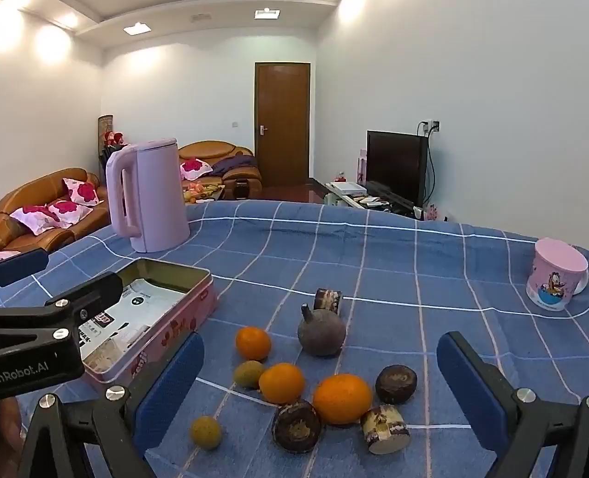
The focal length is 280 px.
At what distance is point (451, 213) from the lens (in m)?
1.48

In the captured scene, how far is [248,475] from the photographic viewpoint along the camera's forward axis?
0.15 metres

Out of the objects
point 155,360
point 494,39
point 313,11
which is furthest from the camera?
point 313,11

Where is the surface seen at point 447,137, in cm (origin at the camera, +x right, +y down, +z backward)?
(89.3, -61.6, -142.7)

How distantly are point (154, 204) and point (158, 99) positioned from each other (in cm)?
418.6

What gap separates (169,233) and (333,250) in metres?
0.32

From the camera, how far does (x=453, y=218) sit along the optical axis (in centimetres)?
146.4

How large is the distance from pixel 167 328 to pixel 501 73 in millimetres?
1562

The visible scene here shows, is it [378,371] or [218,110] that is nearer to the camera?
[378,371]

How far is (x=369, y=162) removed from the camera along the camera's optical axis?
85.18 inches

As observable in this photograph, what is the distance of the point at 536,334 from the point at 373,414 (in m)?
0.27

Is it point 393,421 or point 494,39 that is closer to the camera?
point 393,421

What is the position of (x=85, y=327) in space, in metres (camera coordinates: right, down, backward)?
(-0.278, 0.110, -0.283)

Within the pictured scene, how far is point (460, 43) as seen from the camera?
3.642 ft

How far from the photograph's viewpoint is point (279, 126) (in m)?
4.20

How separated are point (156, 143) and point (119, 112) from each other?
4.37 m

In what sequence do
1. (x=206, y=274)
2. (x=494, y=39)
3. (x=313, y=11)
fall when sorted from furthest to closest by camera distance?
(x=313, y=11), (x=494, y=39), (x=206, y=274)

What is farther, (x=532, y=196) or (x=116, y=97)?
(x=116, y=97)

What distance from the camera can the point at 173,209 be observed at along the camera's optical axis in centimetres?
53.0

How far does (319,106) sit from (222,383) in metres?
4.29

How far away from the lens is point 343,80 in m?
2.91

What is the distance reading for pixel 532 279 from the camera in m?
0.32

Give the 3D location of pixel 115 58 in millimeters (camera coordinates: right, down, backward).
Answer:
(-2948, -2911, -3176)
